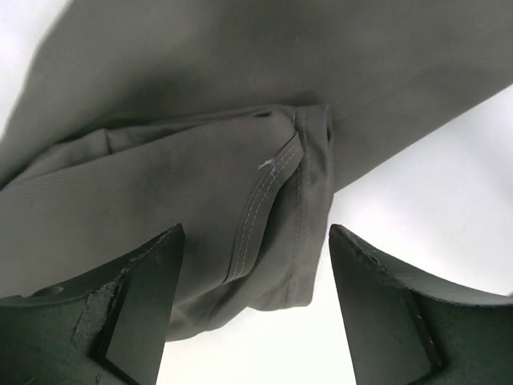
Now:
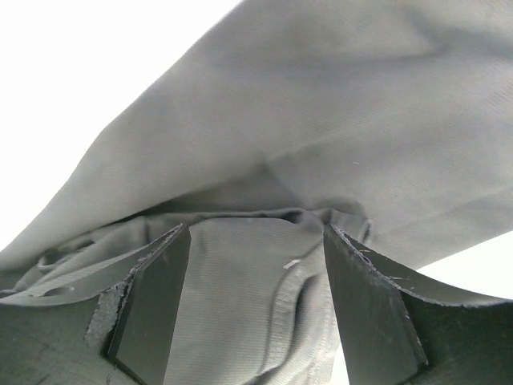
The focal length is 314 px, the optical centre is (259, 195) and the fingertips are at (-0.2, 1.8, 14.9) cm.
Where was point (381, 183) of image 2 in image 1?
[331, 59]
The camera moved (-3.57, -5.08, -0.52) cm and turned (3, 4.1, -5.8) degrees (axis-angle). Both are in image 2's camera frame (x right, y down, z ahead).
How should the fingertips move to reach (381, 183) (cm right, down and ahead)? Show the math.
Match in image 1: (331, 59)
Lens distortion: small
With the camera's turn undone = (331, 59) rotated by (-3, -4.1, 5.8) degrees = (319, 86)
Disparity in y = 86 − 183 = -97 px
Pixels from centre = 86 − 195 = -109 px
Depth = (focal length × move down − pixels from centre × move ahead) / disparity = (314 × (-5.08) − (-109) × (-0.52)) / (-97) = (-1595.12 − 56.68) / (-97) = -1651.8 / (-97) = 17.0 cm
Right of the camera = (x − centre x) × depth / focal length = (381 − 259) × 17.0 / 314 = 6.6 cm
Down from the camera = (y − centre y) × depth / focal length = (183 − 195) × 17.0 / 314 = -0.6 cm
From the fingertips = (right, down, depth) − fingertips = (6.6, -0.6, 17.0) − (-0.2, 1.8, 14.9) = (6.8, -2.4, 2.1) cm
Between the fingers? no
